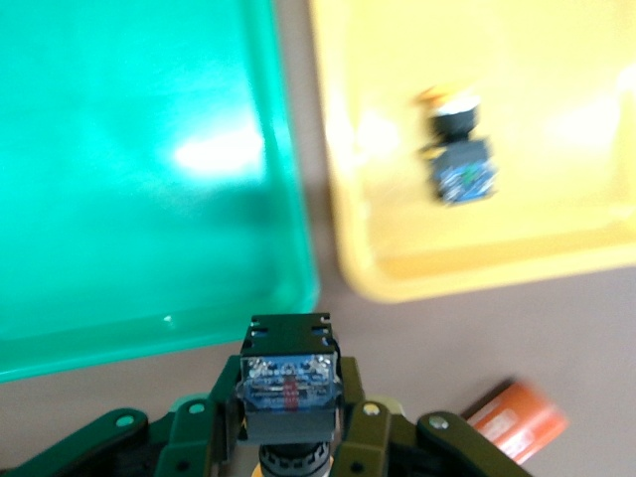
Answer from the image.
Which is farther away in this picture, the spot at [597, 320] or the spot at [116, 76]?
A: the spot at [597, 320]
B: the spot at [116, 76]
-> A
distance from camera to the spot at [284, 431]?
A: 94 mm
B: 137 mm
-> B
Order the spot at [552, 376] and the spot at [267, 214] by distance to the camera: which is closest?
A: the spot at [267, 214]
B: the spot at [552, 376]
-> A
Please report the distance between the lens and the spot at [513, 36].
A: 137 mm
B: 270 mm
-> B
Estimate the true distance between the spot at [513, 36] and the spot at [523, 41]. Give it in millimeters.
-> 8 mm.
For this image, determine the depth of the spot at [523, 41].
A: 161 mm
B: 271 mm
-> B
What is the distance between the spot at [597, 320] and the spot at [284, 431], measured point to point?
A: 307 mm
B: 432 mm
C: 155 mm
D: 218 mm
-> A
